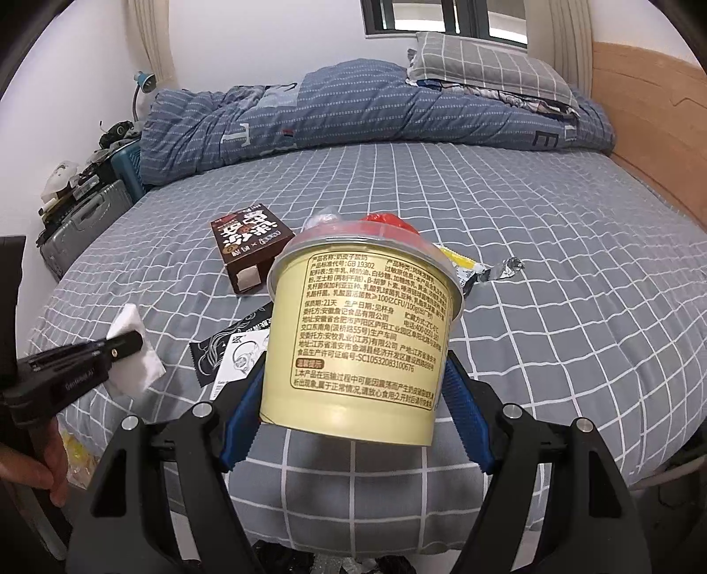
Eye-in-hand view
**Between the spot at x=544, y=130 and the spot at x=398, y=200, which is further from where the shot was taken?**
spot at x=544, y=130

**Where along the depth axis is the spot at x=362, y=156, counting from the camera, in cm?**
70.4

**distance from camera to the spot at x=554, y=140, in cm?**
68.6

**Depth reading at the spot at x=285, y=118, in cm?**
73.8

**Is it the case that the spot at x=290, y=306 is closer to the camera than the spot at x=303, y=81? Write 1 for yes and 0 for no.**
1

